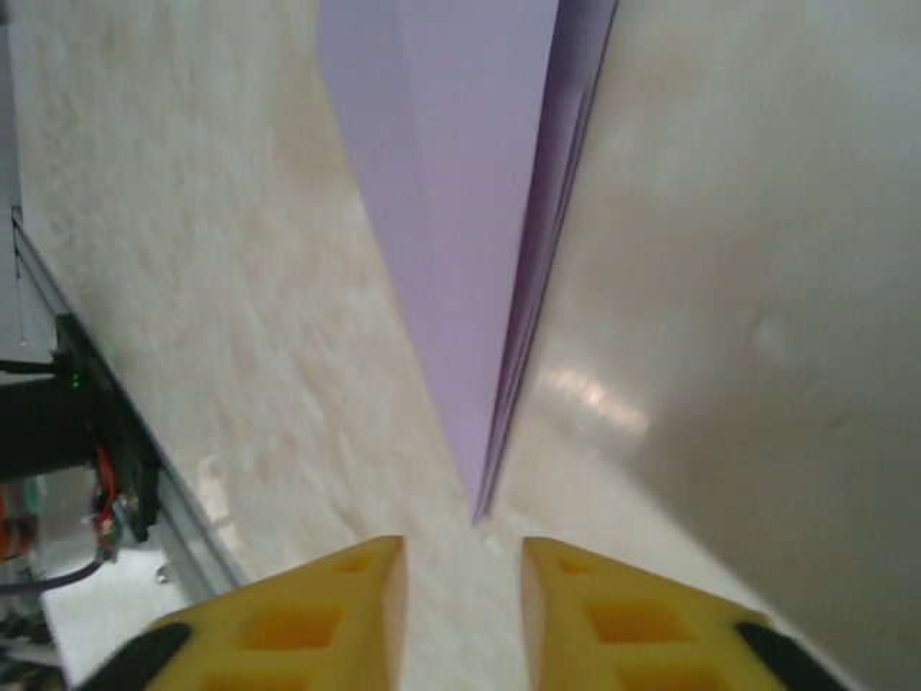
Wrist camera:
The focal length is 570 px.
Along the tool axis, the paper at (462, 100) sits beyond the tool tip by 2.7 in.
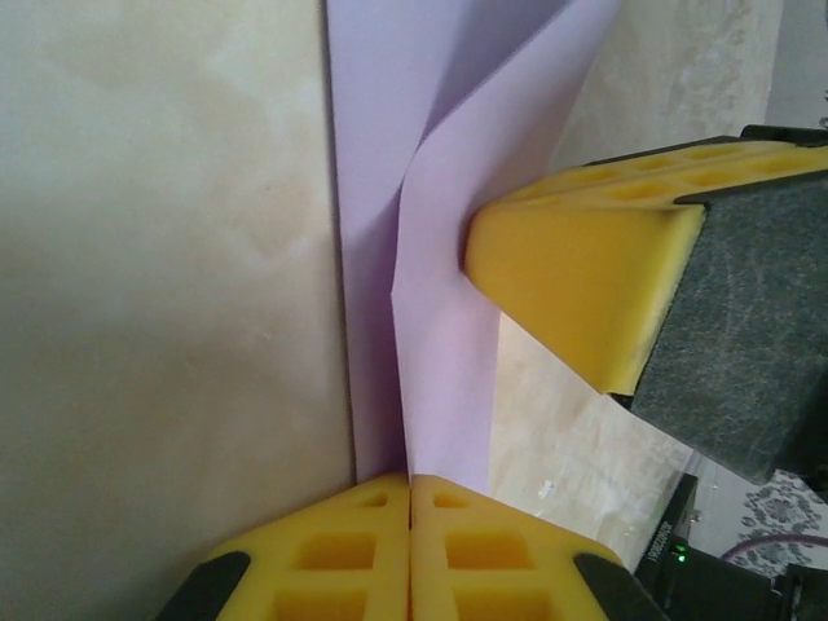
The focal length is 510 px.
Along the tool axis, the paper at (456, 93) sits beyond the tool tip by 1.2 in.
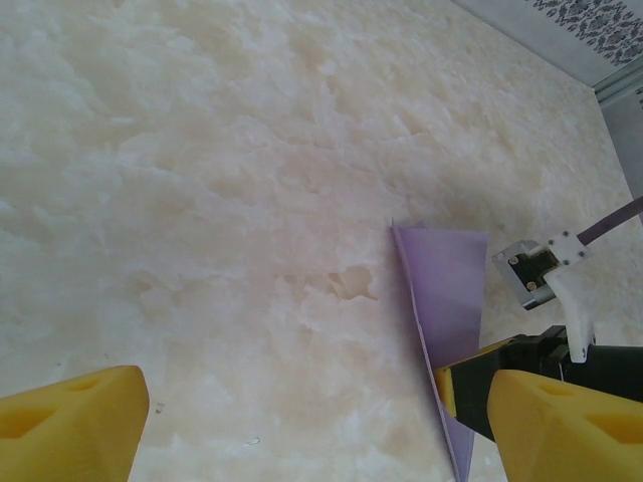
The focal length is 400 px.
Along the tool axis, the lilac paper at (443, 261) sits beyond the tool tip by 8.7 in.
